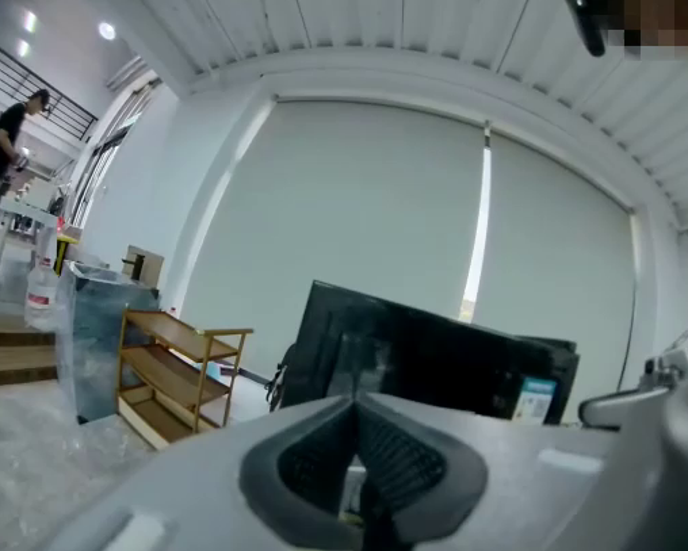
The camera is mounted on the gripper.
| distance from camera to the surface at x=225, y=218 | 1.30 metres |
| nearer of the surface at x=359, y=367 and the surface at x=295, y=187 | the surface at x=359, y=367 |
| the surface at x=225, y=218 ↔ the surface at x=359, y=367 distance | 1.47 metres |
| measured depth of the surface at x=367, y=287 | 1.11 metres |
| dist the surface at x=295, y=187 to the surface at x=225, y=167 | 0.59 metres |
